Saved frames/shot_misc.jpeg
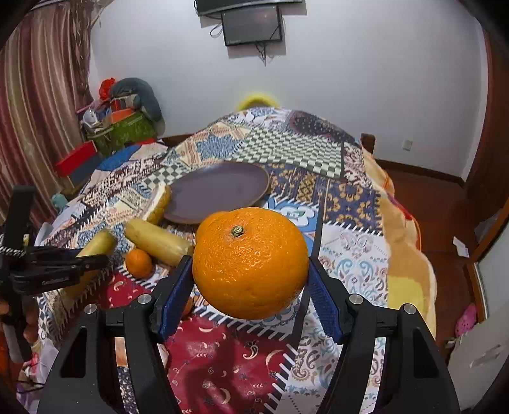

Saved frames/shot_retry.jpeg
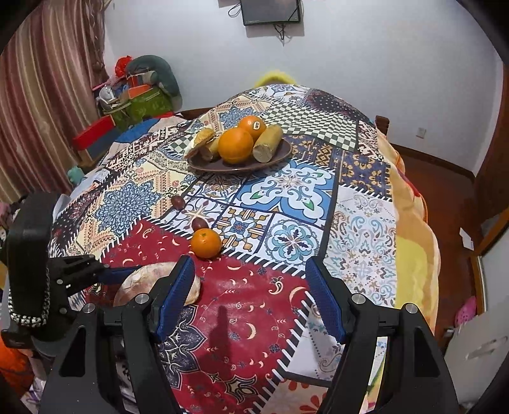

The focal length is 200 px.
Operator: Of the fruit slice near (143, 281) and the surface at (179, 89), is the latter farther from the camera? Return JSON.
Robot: {"value": true}
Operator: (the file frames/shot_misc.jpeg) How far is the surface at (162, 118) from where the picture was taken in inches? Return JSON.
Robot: {"value_in": 61.4}
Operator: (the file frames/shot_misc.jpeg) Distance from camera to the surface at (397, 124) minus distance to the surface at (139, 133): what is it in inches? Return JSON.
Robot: {"value_in": -11.1}
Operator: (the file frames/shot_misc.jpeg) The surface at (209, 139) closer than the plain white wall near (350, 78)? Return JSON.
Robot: {"value": true}
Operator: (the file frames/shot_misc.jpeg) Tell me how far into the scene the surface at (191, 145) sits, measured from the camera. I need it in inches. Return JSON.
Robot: {"value_in": 20.5}
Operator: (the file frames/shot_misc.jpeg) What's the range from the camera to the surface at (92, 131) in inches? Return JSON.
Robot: {"value_in": 48.9}
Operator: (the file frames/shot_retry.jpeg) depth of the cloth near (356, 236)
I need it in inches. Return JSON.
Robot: {"value_in": 8.9}
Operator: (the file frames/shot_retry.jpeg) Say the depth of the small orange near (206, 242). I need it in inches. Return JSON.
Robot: {"value_in": 7.9}
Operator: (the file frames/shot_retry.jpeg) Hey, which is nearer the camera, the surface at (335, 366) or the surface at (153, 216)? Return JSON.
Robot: {"value": "surface at (335, 366)"}
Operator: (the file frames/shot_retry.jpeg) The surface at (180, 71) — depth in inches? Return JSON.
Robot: {"value_in": 52.9}
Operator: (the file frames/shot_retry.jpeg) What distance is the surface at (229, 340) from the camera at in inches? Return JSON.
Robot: {"value_in": 5.6}
